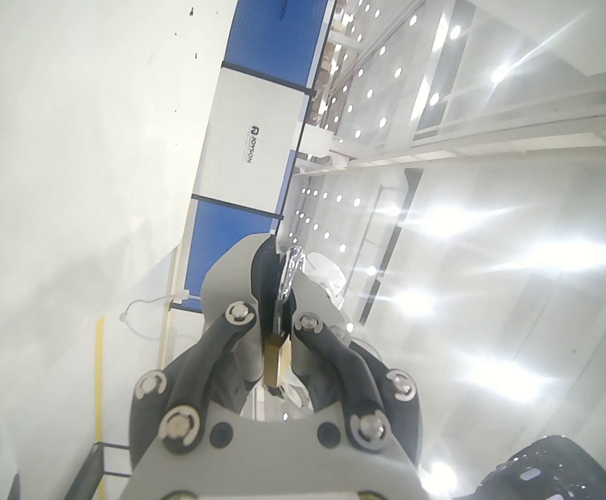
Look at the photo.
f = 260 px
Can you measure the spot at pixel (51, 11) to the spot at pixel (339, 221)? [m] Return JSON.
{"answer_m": 9.02}
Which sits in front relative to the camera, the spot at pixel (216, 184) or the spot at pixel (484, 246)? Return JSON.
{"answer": "spot at pixel (216, 184)"}
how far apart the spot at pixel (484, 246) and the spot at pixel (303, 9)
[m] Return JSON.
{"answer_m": 4.14}
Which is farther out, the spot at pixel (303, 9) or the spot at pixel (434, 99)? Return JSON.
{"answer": "spot at pixel (434, 99)"}
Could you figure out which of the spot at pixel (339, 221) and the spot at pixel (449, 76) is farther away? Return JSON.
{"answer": "spot at pixel (339, 221)"}
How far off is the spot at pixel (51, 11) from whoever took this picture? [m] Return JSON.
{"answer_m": 0.12}
